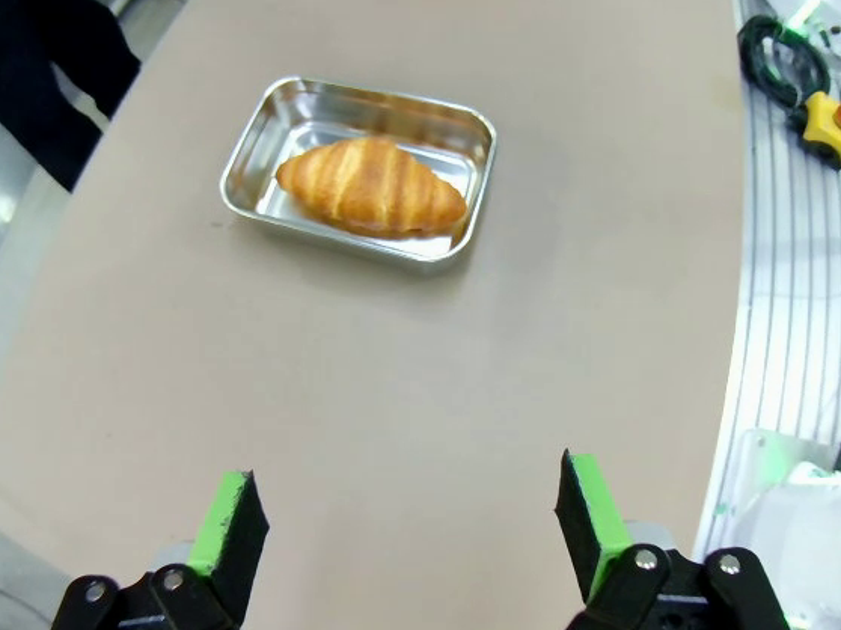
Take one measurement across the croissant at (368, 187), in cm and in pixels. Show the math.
Physical size: about 12.9 cm
Edges: (284, 187), (452, 187)
Size in pixels = 452 - 284 = 168 px
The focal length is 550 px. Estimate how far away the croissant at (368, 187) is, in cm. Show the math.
Depth = focal length * physical size / size in pixels = 550 * 12.9 / 168 = 42.2 cm
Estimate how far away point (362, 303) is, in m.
0.406
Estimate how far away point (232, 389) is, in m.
0.394
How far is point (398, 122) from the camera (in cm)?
42.2
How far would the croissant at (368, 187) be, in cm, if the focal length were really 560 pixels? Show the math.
Depth = focal length * physical size / size in pixels = 560 * 12.9 / 168 = 43.0 cm
